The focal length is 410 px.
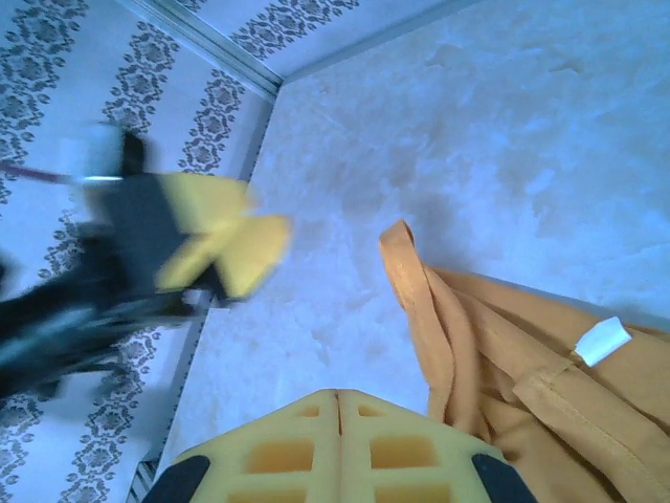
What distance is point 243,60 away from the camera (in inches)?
29.44

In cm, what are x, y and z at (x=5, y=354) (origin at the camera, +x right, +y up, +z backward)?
(-18.6, -5.6, -23.0)

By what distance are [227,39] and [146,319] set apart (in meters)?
0.652

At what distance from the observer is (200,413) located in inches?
23.93

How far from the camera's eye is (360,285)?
44.7 centimetres

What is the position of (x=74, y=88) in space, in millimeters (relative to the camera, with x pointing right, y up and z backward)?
(-387, 248, -605)

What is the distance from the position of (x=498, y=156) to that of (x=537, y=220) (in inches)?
3.02

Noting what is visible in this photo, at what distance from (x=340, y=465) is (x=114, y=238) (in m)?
0.180

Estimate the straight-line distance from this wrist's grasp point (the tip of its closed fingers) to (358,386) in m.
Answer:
0.327

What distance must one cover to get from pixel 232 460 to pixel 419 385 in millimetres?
318

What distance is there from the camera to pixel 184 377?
70.7 centimetres

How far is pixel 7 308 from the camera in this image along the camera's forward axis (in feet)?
0.776

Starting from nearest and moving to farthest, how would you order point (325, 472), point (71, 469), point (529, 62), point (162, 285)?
point (325, 472), point (162, 285), point (529, 62), point (71, 469)

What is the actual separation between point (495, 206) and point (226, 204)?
0.805 ft

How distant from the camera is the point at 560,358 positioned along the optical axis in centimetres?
26.3

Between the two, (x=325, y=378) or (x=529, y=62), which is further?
(x=325, y=378)

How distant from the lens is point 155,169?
2.259 ft

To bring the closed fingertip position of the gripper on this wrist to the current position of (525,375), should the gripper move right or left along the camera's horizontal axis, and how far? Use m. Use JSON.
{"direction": "right", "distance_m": 0.126}

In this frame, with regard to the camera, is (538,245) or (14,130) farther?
(14,130)

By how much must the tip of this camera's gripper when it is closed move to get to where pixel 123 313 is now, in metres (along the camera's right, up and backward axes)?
(-0.106, 0.007, -0.110)

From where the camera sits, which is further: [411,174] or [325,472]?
[411,174]

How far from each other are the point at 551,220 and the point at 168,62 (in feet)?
2.143

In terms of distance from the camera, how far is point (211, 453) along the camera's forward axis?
0.065 meters

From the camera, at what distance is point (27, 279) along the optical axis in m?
0.586

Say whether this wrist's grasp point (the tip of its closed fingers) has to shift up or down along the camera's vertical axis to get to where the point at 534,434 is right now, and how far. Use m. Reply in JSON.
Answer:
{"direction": "down", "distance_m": 0.079}

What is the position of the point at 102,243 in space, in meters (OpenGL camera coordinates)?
(-0.118, 0.006, -0.206)

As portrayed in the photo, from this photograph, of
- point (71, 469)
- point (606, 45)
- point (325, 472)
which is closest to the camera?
point (325, 472)
